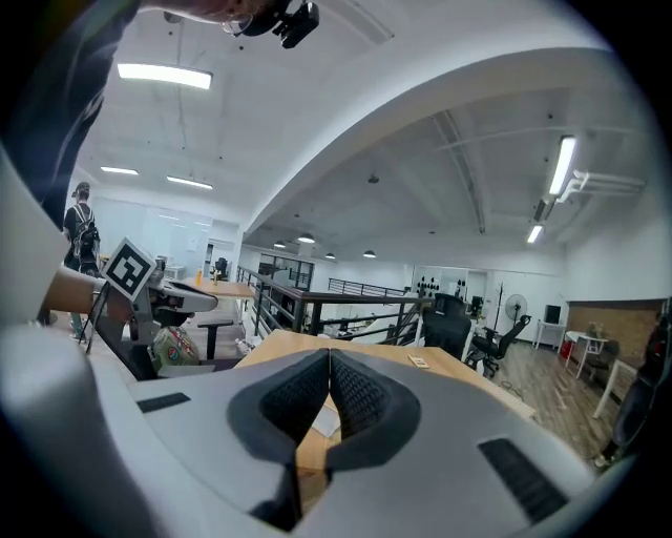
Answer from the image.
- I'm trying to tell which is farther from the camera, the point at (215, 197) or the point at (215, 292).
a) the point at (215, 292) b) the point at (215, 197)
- b)
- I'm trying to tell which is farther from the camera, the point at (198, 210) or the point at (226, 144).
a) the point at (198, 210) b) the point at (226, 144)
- a)
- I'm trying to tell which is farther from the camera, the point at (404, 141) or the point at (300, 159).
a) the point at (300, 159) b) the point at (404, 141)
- b)
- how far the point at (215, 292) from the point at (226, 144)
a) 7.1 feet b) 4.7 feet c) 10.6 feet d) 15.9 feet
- c)
